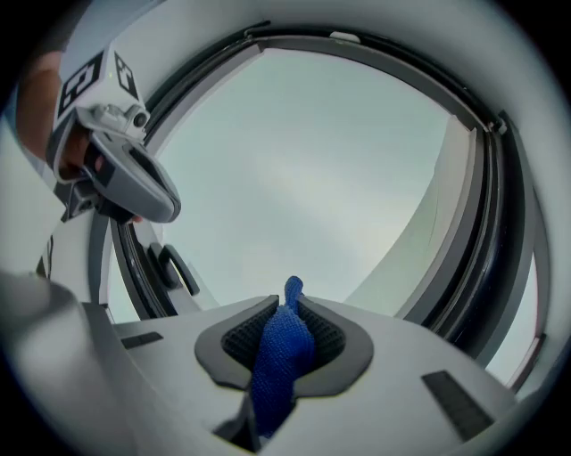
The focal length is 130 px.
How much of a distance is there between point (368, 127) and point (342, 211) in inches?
7.09

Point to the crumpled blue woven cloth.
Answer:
(279, 356)

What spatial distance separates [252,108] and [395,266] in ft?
1.456

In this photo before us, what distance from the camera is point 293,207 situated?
218mm

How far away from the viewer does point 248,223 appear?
236 millimetres

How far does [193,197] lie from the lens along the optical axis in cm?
27.6

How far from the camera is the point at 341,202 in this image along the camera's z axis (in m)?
0.201

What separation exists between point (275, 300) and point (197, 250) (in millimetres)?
241

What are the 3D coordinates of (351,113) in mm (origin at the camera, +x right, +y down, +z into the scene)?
(130, -232, 208)

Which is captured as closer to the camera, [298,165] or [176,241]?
[298,165]

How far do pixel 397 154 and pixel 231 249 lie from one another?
350 mm

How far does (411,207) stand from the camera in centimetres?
17.1

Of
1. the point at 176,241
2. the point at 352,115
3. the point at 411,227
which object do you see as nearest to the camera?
the point at 411,227

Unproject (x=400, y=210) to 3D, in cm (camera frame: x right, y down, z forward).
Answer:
(18.0, -2.8, 17.7)

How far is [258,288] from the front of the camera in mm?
218

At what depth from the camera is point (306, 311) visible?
0.088 metres

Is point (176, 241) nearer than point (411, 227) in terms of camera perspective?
No

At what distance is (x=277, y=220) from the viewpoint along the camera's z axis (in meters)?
0.223
